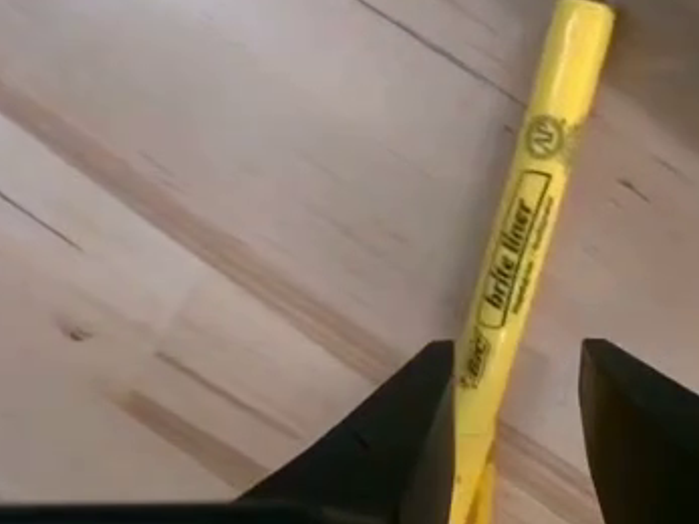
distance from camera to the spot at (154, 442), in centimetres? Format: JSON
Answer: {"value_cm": 15.6}
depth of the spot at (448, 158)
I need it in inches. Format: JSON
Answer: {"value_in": 4.4}
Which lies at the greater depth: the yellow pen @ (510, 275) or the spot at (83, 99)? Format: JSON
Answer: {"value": "spot at (83, 99)"}
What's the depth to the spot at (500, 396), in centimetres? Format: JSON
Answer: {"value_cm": 11.8}
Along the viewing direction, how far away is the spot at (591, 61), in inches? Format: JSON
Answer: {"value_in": 3.8}
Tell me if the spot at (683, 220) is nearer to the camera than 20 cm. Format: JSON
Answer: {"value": true}
